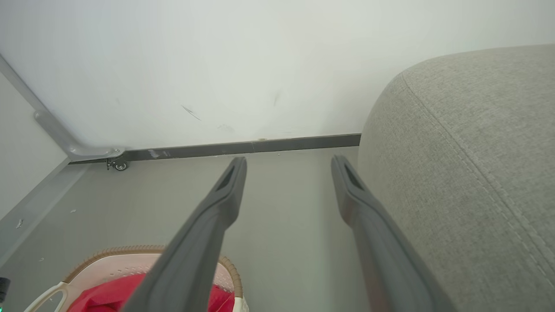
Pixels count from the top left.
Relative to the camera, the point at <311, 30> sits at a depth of 0.49 metres.
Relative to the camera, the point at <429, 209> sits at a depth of 0.19 metres.
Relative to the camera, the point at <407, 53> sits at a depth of 0.50 metres.
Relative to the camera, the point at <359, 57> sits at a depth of 0.52 metres.
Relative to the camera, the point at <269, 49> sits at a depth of 0.52 metres.
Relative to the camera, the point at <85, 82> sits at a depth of 0.62 metres.
